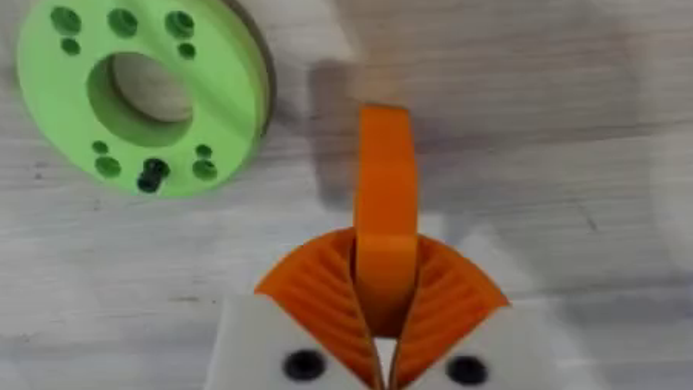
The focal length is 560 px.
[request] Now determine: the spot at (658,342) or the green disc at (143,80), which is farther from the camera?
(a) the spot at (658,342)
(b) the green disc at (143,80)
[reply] (a)
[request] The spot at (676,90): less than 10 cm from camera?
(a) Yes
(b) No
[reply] (b)
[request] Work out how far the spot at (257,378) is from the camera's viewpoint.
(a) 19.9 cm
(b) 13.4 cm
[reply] (b)
